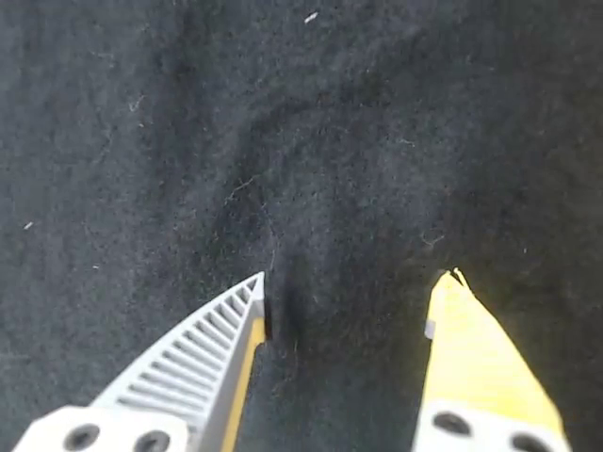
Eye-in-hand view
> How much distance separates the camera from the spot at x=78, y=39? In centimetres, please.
14.1
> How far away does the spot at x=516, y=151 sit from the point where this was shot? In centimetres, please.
13.0
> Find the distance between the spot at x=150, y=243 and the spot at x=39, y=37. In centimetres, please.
7.8
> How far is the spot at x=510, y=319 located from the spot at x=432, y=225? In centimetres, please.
3.7
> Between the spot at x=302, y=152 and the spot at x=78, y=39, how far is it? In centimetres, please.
8.3
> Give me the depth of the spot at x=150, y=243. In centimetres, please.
14.1
